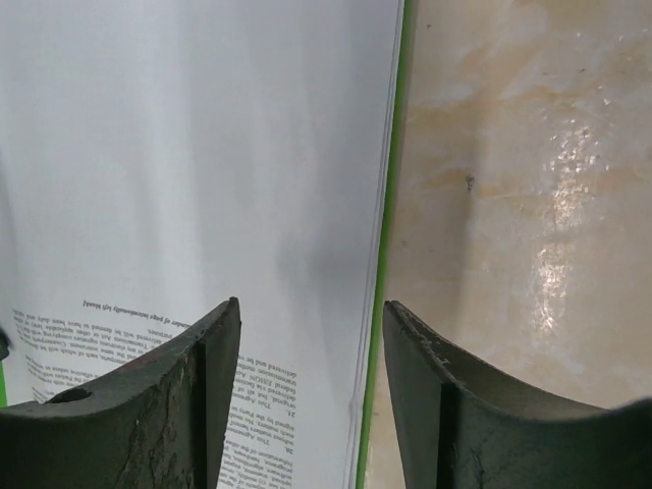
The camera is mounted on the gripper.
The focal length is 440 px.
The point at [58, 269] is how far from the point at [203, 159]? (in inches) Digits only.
4.2
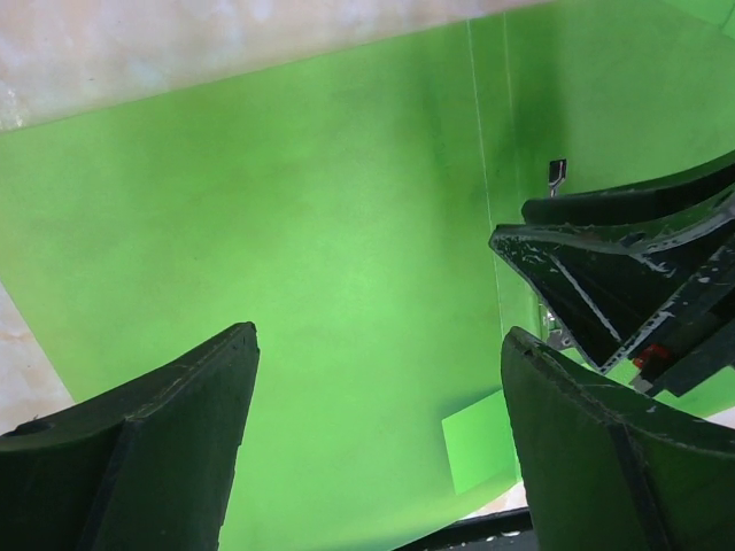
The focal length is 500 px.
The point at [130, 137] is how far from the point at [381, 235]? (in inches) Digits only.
5.1
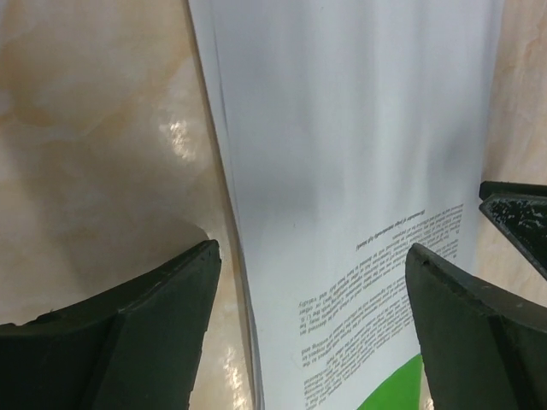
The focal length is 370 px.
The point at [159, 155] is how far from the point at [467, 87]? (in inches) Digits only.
8.1
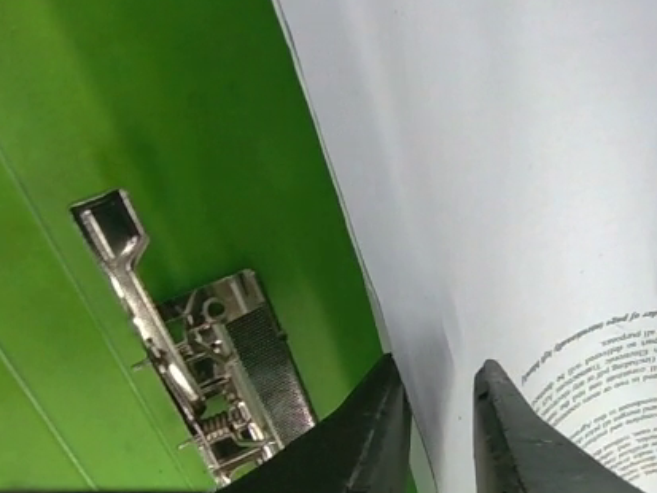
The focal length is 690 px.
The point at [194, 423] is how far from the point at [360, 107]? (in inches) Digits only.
3.2
